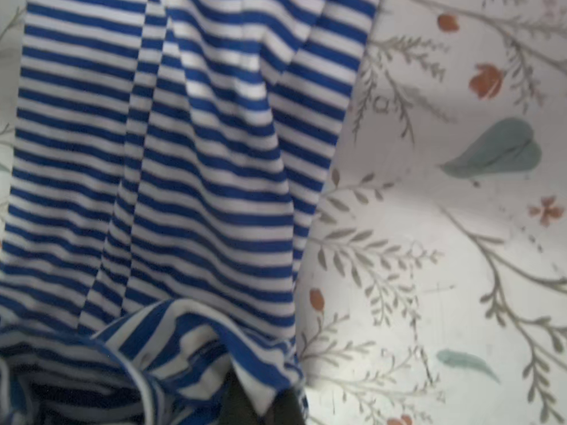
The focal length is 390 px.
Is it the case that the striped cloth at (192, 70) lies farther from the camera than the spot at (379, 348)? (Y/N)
N
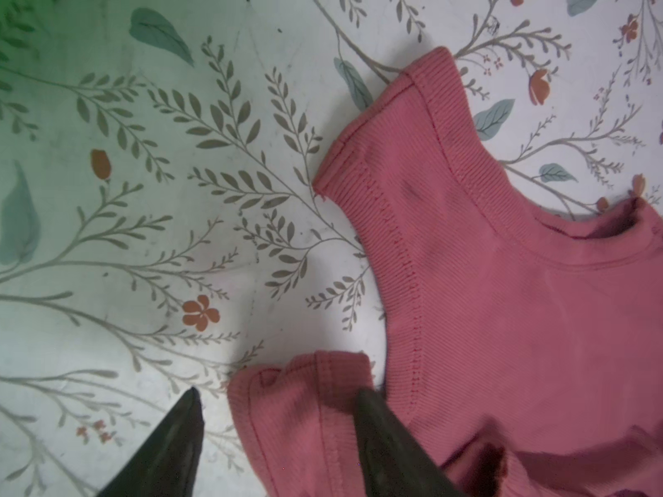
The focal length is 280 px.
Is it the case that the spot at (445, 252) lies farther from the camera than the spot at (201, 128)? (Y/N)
Y
